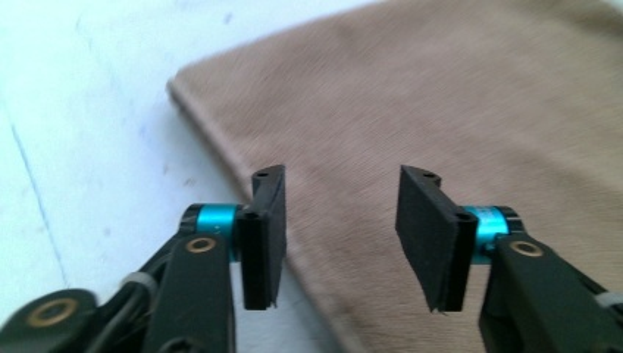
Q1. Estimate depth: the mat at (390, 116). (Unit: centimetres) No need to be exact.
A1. ~19 centimetres

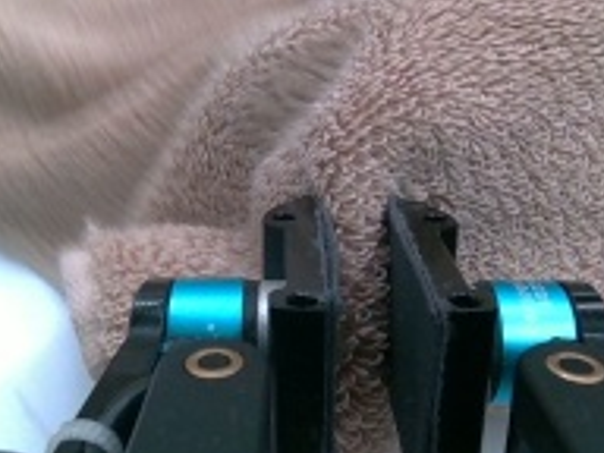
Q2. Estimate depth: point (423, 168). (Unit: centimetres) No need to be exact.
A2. ~12 centimetres

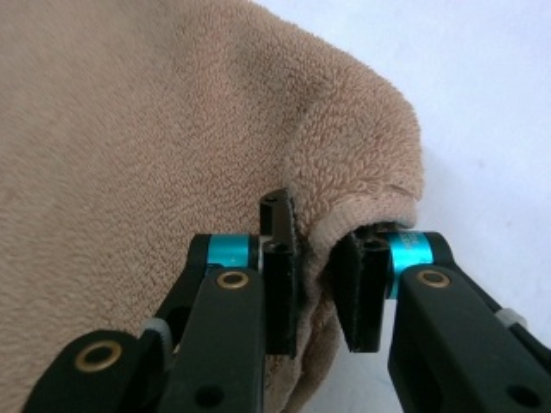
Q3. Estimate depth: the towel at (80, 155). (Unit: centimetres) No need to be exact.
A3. ~15 centimetres

